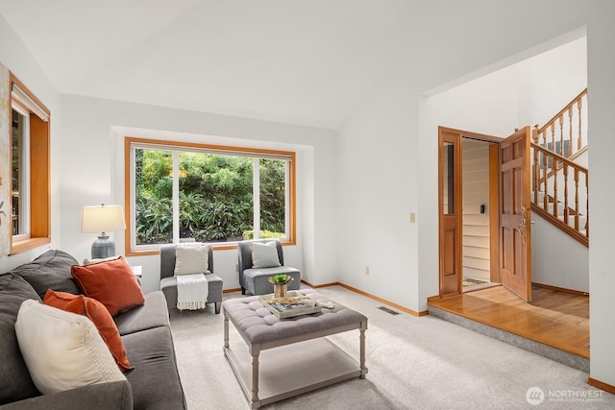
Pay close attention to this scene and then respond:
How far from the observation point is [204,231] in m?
4.68

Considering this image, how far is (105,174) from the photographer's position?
11.7 ft

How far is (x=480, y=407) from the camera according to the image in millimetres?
1957

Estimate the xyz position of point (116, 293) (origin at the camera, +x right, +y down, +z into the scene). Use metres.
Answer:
(-1.38, 0.64, 2.32)

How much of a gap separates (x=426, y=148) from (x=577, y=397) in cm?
250

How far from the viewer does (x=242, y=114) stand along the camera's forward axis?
425 cm

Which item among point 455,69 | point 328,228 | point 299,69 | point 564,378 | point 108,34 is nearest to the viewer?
point 564,378

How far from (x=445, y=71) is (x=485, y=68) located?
1.41ft

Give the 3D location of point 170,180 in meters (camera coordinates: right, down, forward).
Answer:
(-1.91, -0.34, 4.46)

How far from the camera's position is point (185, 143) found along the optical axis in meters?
4.41

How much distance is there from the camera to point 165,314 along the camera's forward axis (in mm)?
2402

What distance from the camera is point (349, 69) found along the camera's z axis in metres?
4.01

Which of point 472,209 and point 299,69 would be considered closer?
point 299,69

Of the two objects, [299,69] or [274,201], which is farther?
[274,201]

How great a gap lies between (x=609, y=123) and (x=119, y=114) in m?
4.40

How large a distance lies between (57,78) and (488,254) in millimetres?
5917

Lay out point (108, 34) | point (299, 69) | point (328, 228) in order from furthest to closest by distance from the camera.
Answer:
point (328, 228) > point (299, 69) > point (108, 34)

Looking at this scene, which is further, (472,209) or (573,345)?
(472,209)

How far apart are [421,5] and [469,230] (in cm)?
354

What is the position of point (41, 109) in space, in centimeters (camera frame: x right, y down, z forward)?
(-226, -81, 272)

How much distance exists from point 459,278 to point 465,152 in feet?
8.11

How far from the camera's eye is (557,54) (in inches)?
196

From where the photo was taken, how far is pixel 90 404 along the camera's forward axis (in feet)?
3.29
